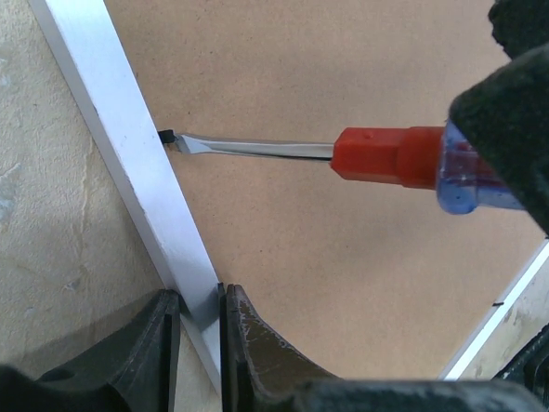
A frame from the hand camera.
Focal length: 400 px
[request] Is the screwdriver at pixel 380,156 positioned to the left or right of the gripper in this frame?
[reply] right
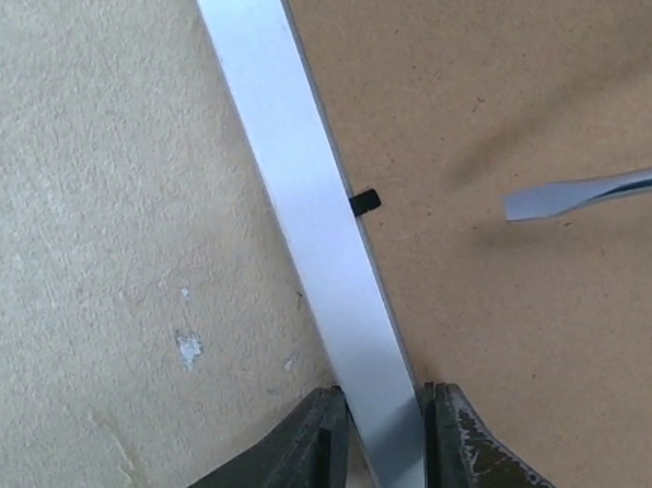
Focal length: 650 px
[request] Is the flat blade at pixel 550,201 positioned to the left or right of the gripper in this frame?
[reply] right
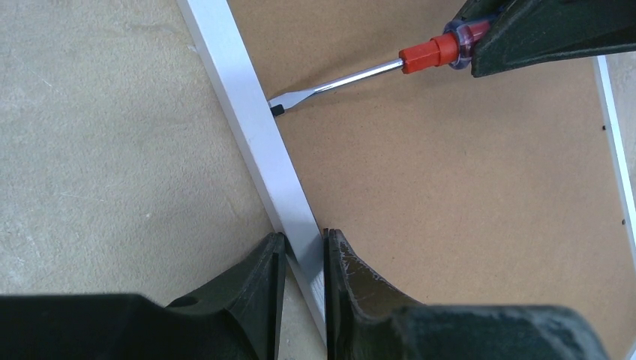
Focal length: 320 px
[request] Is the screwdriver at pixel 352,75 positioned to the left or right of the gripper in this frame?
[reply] right
